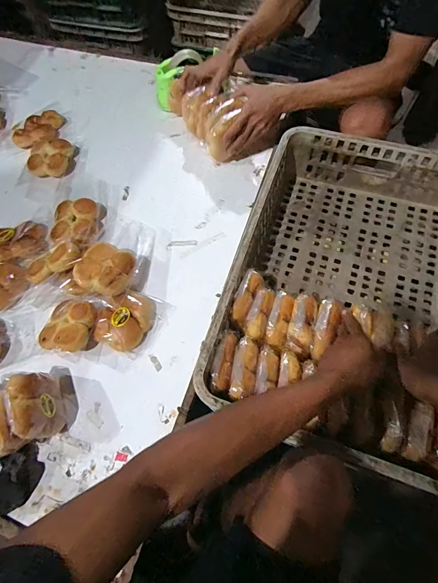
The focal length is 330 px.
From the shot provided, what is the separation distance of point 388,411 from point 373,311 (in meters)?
0.158

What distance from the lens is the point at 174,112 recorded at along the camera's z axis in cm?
83.9

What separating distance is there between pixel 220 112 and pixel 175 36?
639 mm

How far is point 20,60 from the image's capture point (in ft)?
3.084

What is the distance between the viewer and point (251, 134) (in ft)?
2.462

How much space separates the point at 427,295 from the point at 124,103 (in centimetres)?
93.2

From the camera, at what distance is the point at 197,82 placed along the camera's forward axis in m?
0.790

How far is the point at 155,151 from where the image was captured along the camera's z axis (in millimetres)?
862

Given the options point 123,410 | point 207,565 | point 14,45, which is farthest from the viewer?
point 14,45

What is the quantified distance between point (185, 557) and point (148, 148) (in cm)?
86.2

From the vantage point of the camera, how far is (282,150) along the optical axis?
68.9 centimetres

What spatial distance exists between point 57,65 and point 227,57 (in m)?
0.542

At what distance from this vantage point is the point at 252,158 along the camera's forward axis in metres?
0.850

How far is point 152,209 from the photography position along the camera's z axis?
2.547 feet

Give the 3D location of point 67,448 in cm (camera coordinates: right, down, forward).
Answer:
(-26.6, 27.4, 59.1)

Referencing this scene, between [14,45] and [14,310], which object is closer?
[14,310]

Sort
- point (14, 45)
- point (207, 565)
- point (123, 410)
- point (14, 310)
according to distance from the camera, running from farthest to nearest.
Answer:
point (14, 45) > point (14, 310) > point (123, 410) > point (207, 565)

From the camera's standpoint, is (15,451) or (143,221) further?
(143,221)

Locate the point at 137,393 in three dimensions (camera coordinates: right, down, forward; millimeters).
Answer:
(-151, 188, 620)

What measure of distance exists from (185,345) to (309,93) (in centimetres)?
57.7

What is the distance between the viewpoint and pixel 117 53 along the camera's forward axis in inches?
43.49

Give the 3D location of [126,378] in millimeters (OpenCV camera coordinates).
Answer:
(-175, 164, 632)

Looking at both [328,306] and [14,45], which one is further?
[14,45]
